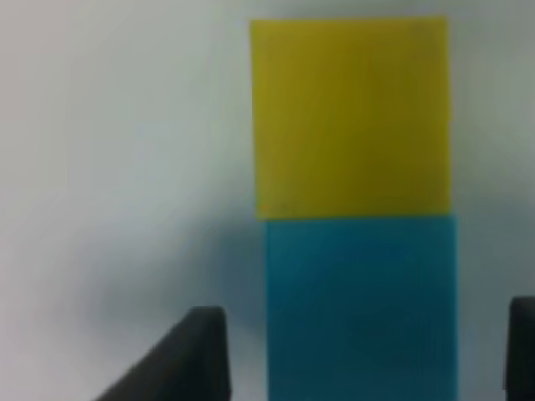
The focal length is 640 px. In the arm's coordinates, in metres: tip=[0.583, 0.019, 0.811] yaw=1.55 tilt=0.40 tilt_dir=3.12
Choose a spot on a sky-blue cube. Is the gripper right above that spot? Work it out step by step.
Sky-blue cube: at (362, 311)
Spot straight below the gripper: (350, 324)
Offset right in the picture ~ 0.002 m
Offset up in the picture ~ 0.003 m
Picture right, in the arm's axes = (cos(yaw), sin(yaw)) = (cos(1.55), sin(1.55)) = (0.021, 1.000)
Picture up, in the arm's axes = (-sin(yaw), cos(yaw)) = (-1.000, 0.021)
Move = offset right * picture right + offset up * picture up = 0.002 * (0.021, 1.000) + 0.003 * (-1.000, 0.021) = (-0.003, 0.002) m
New position = tip + move = (0.583, 0.019) + (-0.003, 0.002) = (0.580, 0.021) m
Distance to move = sqrt((-0.003)**2 + 0.002**2) = 0.004 m
Lined up (within 0.02 m)? 0.004 < 0.02, so yes
